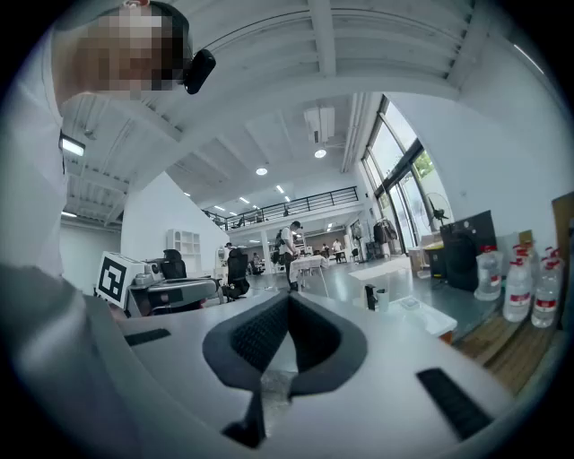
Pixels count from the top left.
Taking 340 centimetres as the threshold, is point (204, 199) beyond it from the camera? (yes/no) Yes.
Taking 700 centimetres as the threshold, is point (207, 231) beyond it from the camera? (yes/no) No.
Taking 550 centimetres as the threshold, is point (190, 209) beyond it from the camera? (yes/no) No.
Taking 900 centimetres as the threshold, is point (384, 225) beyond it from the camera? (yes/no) No.
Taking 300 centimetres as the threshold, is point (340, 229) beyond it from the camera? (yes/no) Yes.
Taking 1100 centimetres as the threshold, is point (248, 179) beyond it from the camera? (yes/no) No.
